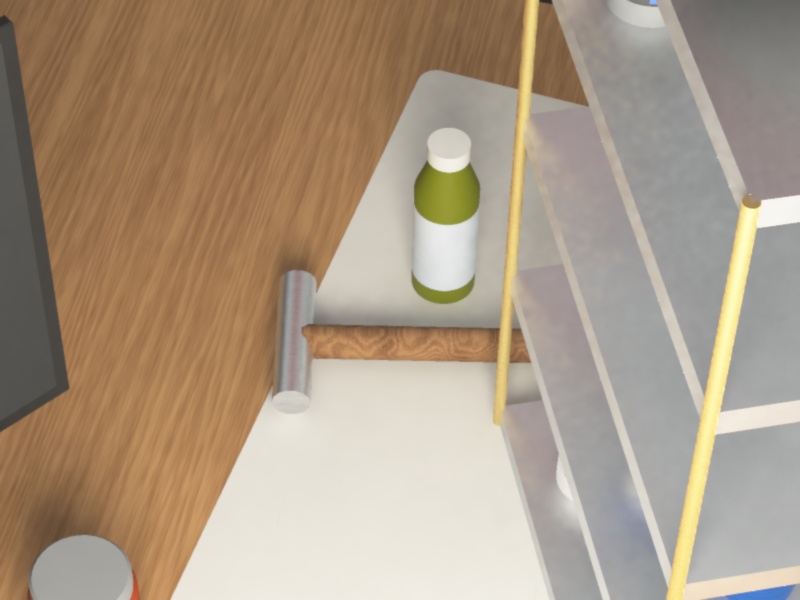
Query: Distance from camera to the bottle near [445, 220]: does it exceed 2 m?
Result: no
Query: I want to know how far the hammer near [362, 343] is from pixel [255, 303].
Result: 0.10 m
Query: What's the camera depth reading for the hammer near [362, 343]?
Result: 1.62 m
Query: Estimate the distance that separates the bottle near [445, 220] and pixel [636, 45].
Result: 0.41 m
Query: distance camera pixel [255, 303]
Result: 1.67 m
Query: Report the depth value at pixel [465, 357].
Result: 1.62 m
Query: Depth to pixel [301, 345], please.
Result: 1.61 m
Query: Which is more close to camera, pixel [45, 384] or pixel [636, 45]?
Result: pixel [636, 45]
